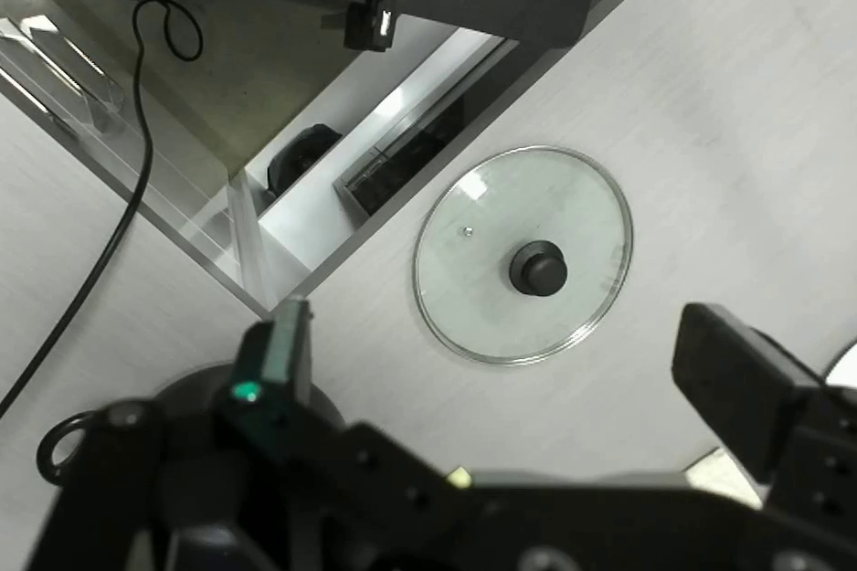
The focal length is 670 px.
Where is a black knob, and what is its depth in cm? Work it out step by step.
Location: (535, 264)
Edges: (510, 263), (567, 272)
Size in the image = sqrt((567 - 510)**2 + (272 - 263)**2) = 58 px
True size ~ 5.9 cm
Depth = focal length * true size / size in the image = 670 * 5.9 / 58 = 68.2 cm
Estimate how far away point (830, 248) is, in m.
0.794
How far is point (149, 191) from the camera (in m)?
0.733
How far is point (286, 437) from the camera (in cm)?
10.4
